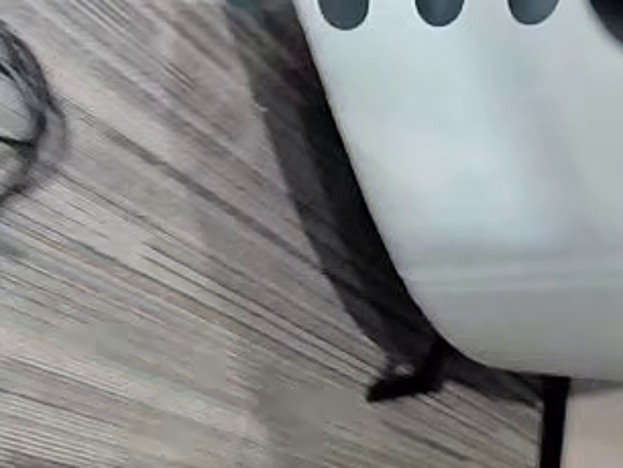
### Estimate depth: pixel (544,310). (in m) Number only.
0.605

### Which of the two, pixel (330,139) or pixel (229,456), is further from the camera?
pixel (330,139)

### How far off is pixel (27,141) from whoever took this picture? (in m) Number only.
0.586

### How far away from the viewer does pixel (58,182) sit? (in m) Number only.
0.602

